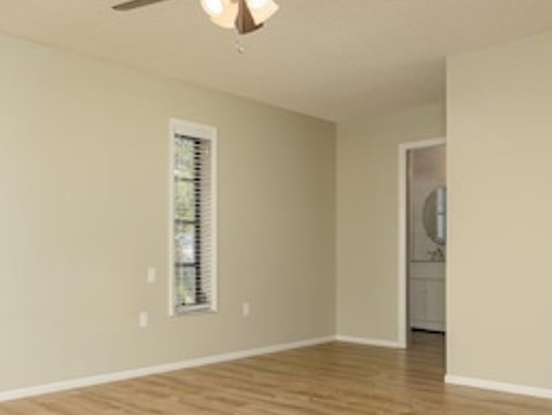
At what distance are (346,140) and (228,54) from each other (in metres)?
3.09

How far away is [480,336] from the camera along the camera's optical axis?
516cm

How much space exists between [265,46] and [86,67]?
1.45 metres

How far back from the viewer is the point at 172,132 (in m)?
5.51

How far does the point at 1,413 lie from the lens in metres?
3.49

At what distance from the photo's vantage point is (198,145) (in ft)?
19.4

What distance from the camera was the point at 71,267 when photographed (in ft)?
14.6

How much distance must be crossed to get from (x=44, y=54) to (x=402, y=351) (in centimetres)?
492

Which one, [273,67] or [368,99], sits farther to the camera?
[368,99]

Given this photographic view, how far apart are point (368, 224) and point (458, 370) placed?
8.53 feet

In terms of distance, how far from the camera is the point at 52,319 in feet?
13.9

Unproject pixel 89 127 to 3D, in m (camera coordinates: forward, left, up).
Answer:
(4.70, 1.57, 0.67)

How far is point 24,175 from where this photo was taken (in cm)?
414

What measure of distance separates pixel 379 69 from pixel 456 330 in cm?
236

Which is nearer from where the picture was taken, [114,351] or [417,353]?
[114,351]

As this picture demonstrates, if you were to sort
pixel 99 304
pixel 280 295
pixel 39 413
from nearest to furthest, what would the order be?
pixel 39 413
pixel 99 304
pixel 280 295

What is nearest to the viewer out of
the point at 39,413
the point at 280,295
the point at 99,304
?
the point at 39,413

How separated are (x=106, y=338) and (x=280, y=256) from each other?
2593mm

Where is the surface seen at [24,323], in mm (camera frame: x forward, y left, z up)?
(4030, 1905, -875)

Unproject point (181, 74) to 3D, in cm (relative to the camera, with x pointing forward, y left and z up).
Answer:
(544, 91, 121)

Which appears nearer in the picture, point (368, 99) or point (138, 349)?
point (138, 349)

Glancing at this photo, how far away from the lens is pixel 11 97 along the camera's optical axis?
4.11m

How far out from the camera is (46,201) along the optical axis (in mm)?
4279
